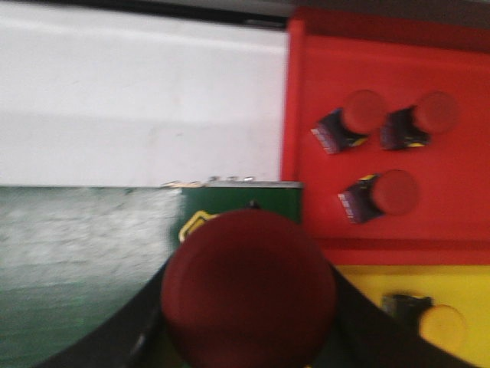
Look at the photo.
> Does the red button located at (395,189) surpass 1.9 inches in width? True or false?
false
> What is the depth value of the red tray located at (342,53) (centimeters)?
40.2 centimeters
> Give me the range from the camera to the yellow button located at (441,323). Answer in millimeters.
292 millimeters
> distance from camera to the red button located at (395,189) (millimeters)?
302 millimeters
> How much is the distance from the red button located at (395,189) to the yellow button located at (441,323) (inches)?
4.2 inches
